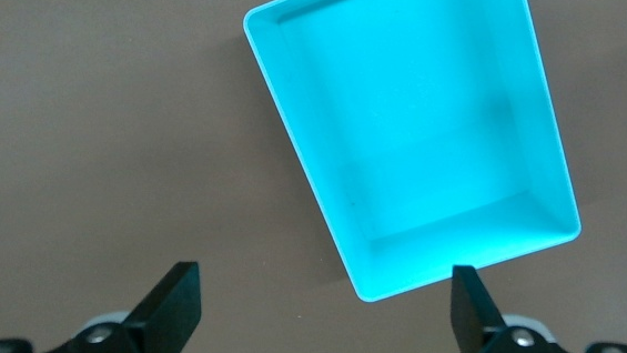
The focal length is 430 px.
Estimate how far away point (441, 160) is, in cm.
51.5
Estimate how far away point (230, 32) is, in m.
0.479
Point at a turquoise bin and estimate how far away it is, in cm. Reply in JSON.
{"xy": [401, 66], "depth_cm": 48.6}
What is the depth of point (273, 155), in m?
0.516
